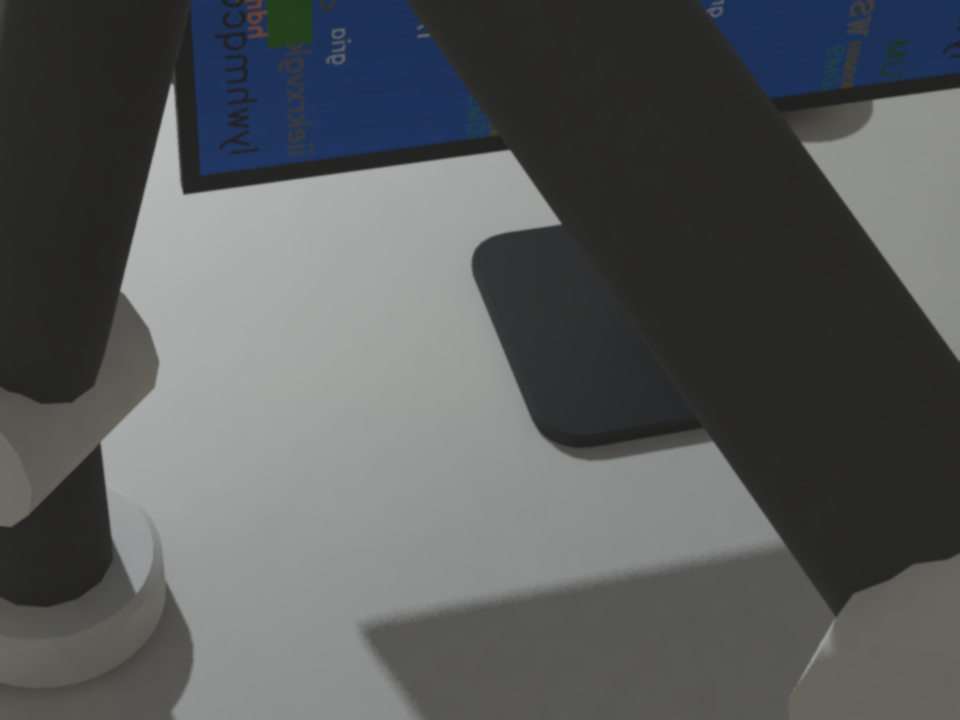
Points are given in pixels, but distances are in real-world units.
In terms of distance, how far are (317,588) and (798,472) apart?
539 mm

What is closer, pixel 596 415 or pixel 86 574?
pixel 86 574

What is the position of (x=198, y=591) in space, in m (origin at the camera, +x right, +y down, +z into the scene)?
(-0.138, 0.113, 1.016)

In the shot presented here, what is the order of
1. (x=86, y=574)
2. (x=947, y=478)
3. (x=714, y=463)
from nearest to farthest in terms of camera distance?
(x=947, y=478)
(x=86, y=574)
(x=714, y=463)

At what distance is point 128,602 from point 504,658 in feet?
0.591

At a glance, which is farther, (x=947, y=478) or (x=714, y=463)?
(x=714, y=463)

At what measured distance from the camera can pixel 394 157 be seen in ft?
3.374

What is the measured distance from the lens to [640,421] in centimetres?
109.9

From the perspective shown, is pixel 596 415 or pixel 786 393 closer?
pixel 786 393

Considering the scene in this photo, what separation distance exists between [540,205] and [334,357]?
17.9 centimetres

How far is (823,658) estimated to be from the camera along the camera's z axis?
19.49 inches

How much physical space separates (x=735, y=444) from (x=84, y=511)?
47.8 centimetres

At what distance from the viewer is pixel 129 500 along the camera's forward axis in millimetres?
1009

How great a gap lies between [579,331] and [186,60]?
297mm

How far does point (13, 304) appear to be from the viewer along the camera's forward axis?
0.812 m

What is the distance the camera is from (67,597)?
96.1 centimetres

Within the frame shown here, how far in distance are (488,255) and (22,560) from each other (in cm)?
36.2

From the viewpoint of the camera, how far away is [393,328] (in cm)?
115.6

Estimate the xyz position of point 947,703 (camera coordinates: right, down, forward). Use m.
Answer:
(0.108, 0.080, 0.482)

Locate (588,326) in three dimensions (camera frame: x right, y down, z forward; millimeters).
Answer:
(60, -19, 1150)

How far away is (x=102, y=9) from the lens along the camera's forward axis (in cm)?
68.9

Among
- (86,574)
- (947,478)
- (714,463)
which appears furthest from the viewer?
(714,463)

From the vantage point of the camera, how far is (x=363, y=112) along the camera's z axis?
3.290 feet
